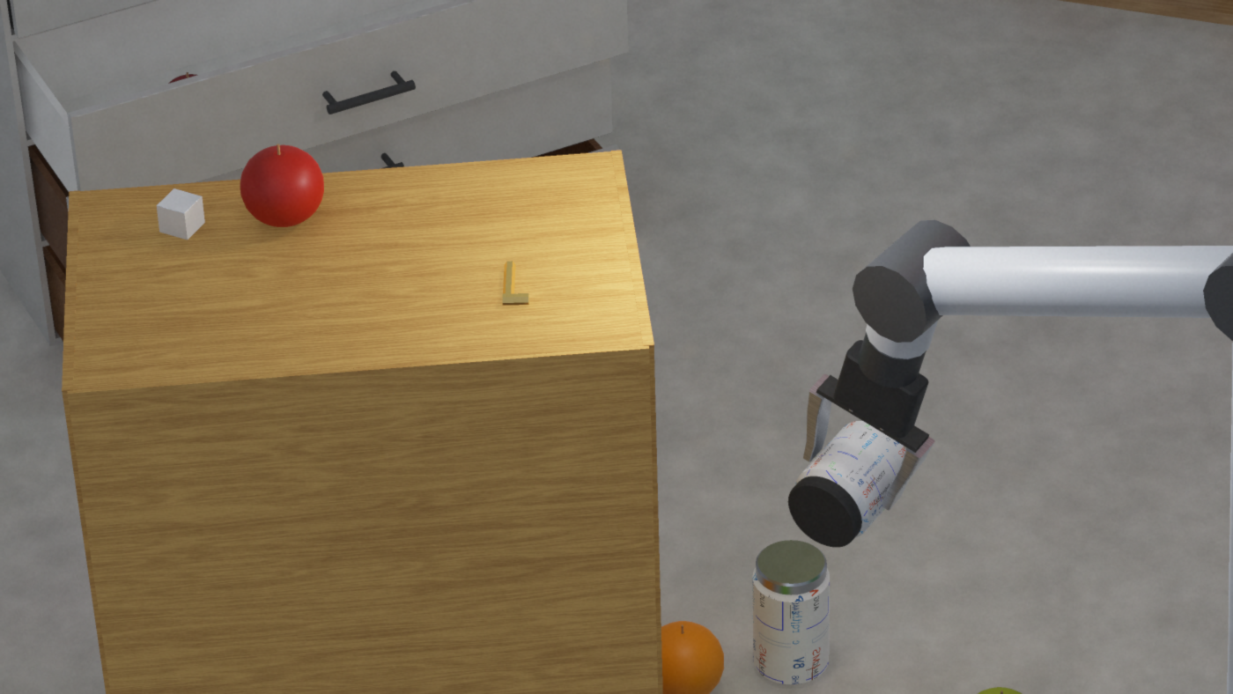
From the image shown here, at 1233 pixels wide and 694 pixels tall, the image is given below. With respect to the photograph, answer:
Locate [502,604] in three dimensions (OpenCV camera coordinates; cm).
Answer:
(-10.2, 23.0, 338.2)

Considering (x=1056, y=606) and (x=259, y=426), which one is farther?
(x=1056, y=606)

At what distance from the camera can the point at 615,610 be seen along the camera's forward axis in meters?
3.399

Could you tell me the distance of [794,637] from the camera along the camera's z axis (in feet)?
12.531

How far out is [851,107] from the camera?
15.433ft

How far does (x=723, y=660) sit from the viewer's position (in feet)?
12.570

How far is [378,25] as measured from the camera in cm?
411.9

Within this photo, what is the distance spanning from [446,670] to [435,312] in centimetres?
35.6

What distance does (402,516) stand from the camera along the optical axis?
3310mm

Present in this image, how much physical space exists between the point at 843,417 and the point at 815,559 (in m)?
0.428

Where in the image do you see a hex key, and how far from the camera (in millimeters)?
(510, 287), 3283 millimeters

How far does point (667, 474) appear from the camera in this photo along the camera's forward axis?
414.2 centimetres

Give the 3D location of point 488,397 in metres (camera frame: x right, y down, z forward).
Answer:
(-0.110, 0.043, 3.239)

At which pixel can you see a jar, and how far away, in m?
[791, 612], 3.799 m

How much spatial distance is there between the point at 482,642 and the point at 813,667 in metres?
0.553

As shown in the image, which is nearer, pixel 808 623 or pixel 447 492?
pixel 447 492

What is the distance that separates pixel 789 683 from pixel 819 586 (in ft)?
0.394

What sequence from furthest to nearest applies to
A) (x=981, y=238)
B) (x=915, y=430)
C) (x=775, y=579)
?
(x=981, y=238)
(x=775, y=579)
(x=915, y=430)

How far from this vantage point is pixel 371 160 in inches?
168.09
